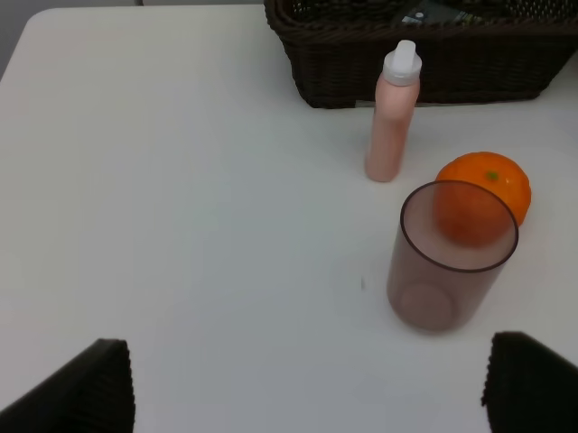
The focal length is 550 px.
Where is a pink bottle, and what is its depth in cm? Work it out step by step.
Location: (394, 125)
Opposite edges: (375, 106), (412, 115)
Size in the image = √((412 - 375)² + (115 - 106)²) = 38 px
Actual size ≈ 3.0 cm
Depth = focal length × actual size / size in the image = 550 × 3.0 / 38 = 43.4 cm
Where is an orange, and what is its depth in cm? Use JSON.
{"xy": [497, 179], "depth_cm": 41.8}
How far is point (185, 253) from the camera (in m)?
0.444
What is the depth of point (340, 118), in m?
0.533
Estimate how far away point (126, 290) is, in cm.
42.3
